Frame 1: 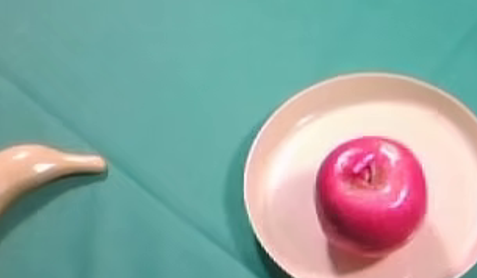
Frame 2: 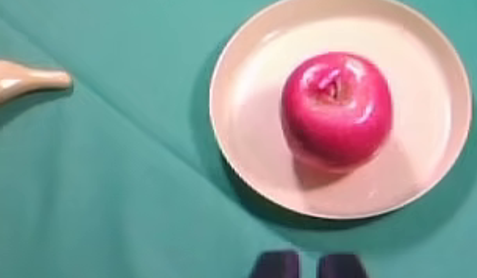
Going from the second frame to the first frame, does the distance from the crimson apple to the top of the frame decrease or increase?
increase

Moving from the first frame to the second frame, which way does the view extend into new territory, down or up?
down

